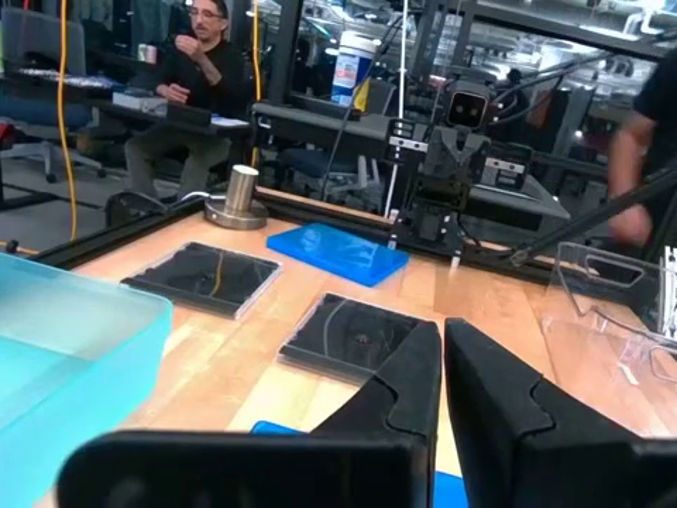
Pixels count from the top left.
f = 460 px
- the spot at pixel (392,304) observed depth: 563 mm
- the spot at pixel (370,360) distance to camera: 429 mm
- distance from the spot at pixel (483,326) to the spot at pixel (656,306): 312 mm
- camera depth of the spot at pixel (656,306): 634 mm
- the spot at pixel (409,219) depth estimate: 785 mm
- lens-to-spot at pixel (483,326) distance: 546 mm
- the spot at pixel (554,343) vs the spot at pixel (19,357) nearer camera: The spot at pixel (19,357)
